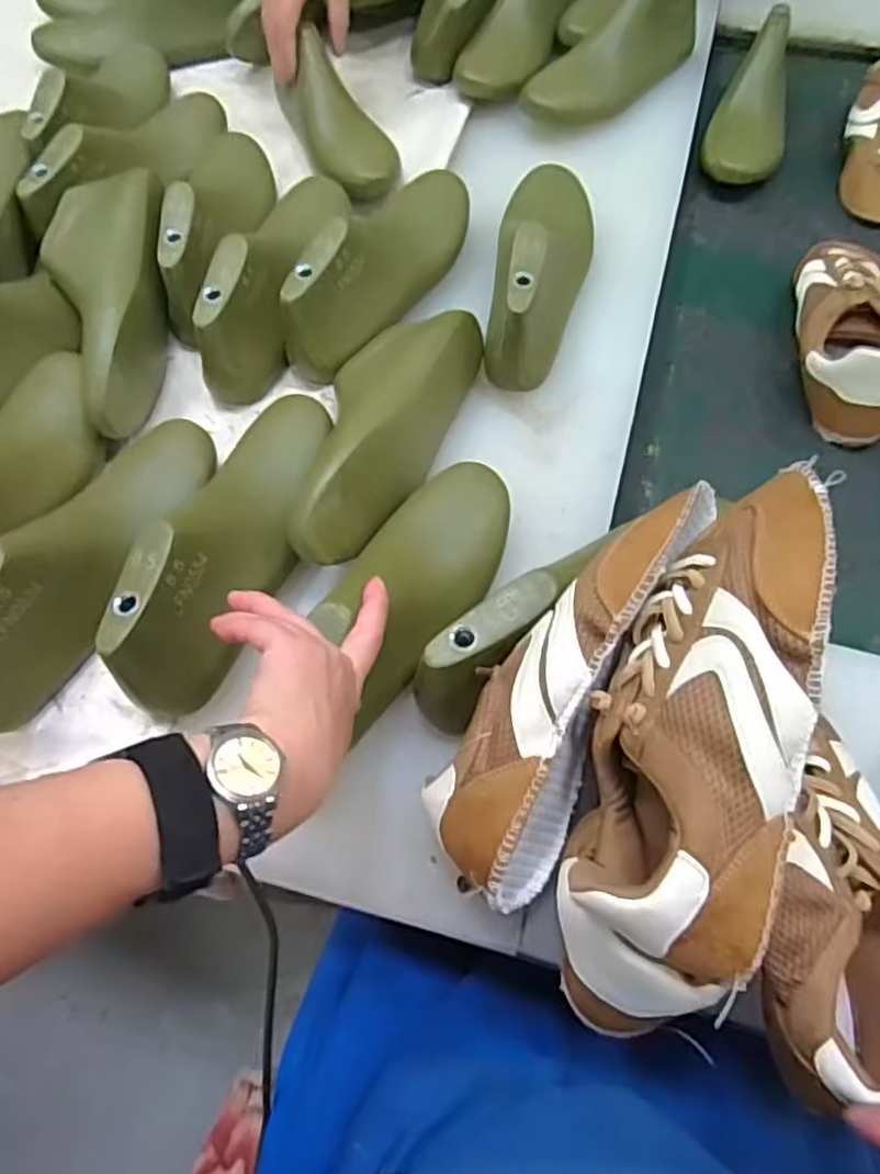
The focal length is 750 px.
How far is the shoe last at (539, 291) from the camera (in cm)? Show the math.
Opposite edges: (556, 164), (527, 391)
Actual size ~ 19.5 cm
Size in pixels = sqrt((556 - 527)**2 + (391 - 164)**2) = 229 px
Depth = focal length * actual size / size in pixels = 750 * 19.5 / 229 = 63.9 cm
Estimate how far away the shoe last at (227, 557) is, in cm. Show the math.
Opposite edges: (312, 398), (128, 697)
Actual size ~ 23.4 cm
Size in pixels = sqrt((312 - 128)**2 + (697 - 398)**2) = 351 px
Depth = focal length * actual size / size in pixels = 750 * 23.4 / 351 = 50.0 cm
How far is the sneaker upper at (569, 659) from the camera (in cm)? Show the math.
Opposite edges: (696, 483), (498, 911)
Actual size ~ 25.3 cm
Size in pixels = sqrt((696 - 498)**2 + (911 - 483)**2) = 472 px
Depth = focal length * actual size / size in pixels = 750 * 25.3 / 472 = 40.2 cm
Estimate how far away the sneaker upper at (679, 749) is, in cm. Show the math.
Opposite edges: (758, 486), (636, 1034)
Actual size ~ 26.8 cm
Size in pixels = sqrt((758 - 636)**2 + (1034 - 486)**2) = 561 px
Depth = focal length * actual size / size in pixels = 750 * 26.8 / 561 = 35.8 cm
